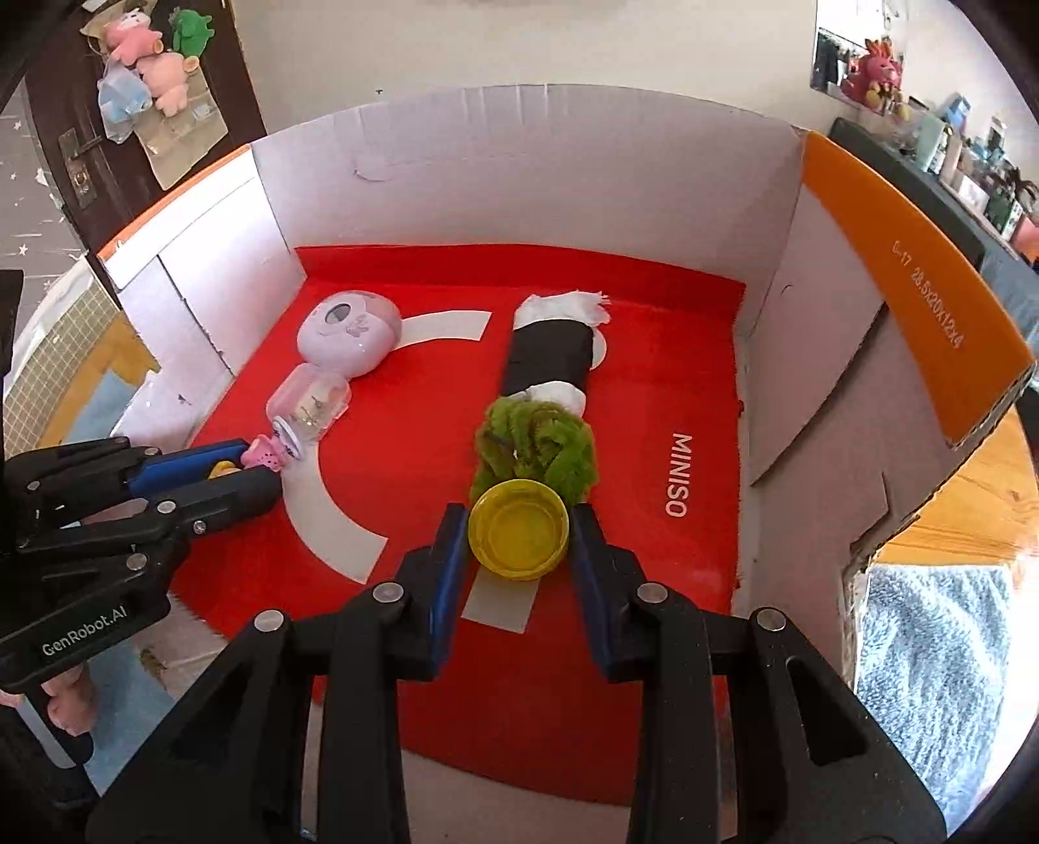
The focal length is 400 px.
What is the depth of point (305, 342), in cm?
16.7
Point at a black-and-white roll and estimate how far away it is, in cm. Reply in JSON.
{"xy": [556, 354], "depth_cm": 15.2}
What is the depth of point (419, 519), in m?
0.136
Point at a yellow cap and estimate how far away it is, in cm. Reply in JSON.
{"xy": [520, 536], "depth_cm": 11.8}
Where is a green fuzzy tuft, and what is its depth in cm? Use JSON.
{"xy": [536, 447], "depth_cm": 12.4}
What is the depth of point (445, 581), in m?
0.084
